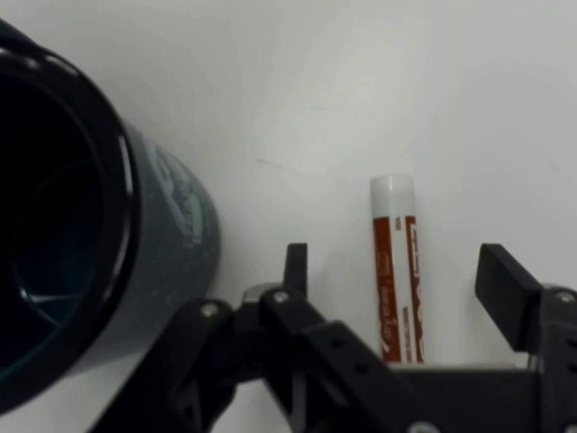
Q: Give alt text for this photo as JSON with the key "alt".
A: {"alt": "A dark mug and a red and white marker on a white surface, with black gripper fingers in front"}
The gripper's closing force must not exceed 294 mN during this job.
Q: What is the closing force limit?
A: The closing force limit is 294 mN.
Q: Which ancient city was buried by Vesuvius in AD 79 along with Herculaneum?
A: Pompeii
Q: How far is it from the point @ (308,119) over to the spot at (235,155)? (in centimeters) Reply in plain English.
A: approx 3.8 centimeters
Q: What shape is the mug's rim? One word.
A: Round
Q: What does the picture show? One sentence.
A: A black gripper is positioned over a white surface holding a red and white dry erase marker, with a dark mug to the left.
